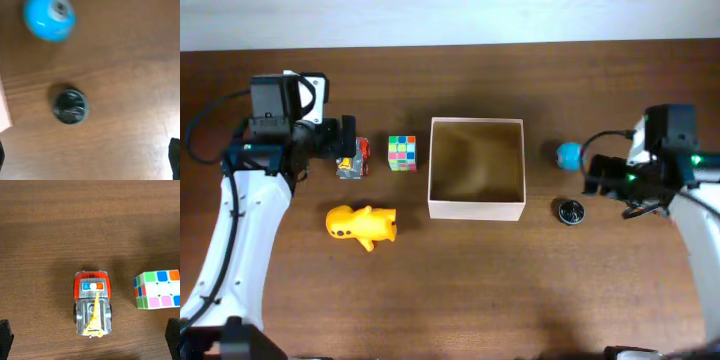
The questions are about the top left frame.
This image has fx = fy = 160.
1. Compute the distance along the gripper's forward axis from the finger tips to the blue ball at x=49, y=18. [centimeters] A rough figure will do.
Roughly 13 cm ahead of the tips.
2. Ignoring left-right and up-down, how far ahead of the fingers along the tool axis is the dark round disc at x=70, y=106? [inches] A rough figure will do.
Looks like 5 in.
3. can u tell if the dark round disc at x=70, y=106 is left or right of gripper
Pretty sure it's left.
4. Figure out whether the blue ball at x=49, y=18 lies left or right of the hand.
Hmm, left.
